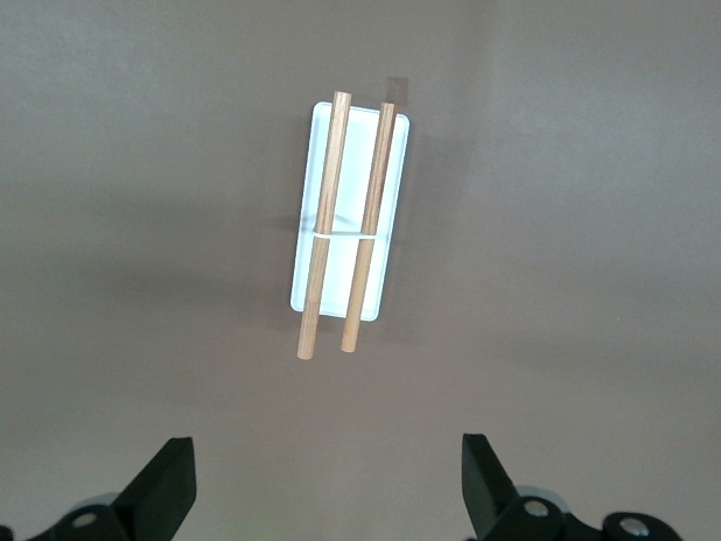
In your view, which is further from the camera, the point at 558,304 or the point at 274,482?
the point at 274,482

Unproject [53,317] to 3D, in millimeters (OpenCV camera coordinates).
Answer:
(-381, 59, 554)

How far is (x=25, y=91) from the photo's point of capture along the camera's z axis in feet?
1.614

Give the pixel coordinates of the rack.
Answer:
(351,226)

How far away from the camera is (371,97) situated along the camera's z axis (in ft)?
1.624

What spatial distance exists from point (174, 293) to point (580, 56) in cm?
53.5

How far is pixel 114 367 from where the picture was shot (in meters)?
0.570

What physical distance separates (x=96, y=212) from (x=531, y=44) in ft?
1.719

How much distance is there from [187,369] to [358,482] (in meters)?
0.276

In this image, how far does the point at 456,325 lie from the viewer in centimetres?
56.0

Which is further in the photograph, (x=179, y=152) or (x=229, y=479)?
(x=229, y=479)

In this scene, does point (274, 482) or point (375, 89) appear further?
point (274, 482)

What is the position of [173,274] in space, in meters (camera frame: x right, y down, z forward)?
(-0.225, 0.005, 0.542)

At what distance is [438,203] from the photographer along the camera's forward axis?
20.61 inches

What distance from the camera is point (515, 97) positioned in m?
0.496

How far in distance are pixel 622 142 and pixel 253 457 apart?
600mm

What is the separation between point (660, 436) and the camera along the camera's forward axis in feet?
1.966

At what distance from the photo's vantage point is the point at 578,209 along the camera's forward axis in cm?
52.6
